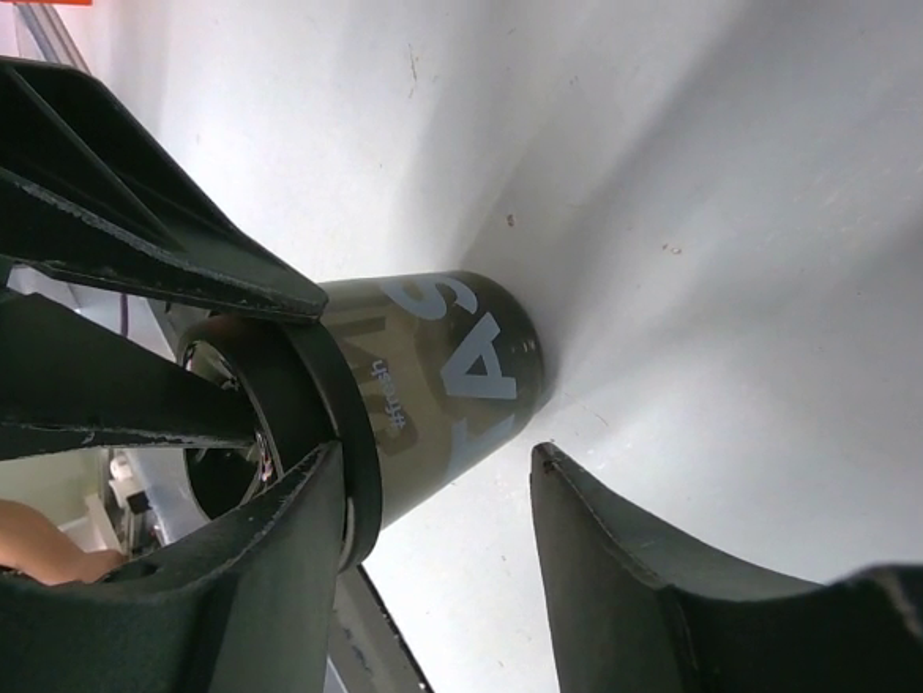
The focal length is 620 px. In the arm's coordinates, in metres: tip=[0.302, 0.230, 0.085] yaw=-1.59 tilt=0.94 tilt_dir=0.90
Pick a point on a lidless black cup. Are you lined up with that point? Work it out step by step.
Lidless black cup: pixel (440, 348)
Spot straight below the gripper: (615, 376)
Error right in the image ≈ -0.027 m
Error up in the image ≈ 0.014 m
Image right, in the arm's axes = (cos(yaw), sin(yaw)) = (cos(-1.59), sin(-1.59)) = (-0.019, -1.000)
Image up, in the arm's axes = (-sin(yaw), cos(yaw)) = (1.000, -0.019)
Move = error right · image right + error up · image up = -0.027 · (-0.019, -1.000) + 0.014 · (1.000, -0.019) = (0.015, 0.027) m
Goal = tip + move = (0.302, 0.230) + (0.015, 0.027) = (0.317, 0.257) m
Length of the move = √(0.015² + 0.027²) = 0.031 m
Lined up (within 0.02 m)? 0.031 ≥ 0.02, so no
